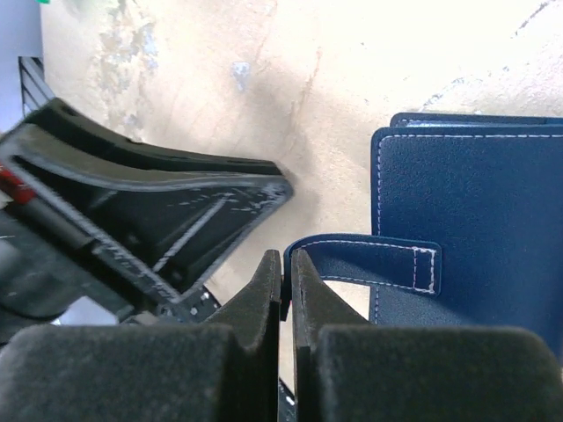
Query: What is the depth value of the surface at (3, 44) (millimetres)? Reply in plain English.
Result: Depth: 493 mm.
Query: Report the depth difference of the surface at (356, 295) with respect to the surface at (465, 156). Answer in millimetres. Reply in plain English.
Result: Looks like 82 mm.
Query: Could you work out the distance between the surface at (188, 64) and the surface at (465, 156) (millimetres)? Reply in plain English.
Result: Somewhere around 208 mm.
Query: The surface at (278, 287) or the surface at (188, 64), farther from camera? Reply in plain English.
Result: The surface at (188, 64) is the farther one.
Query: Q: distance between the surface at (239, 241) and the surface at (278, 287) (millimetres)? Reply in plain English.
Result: I get 96 mm.
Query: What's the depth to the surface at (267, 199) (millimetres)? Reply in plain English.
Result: Close to 196 mm.
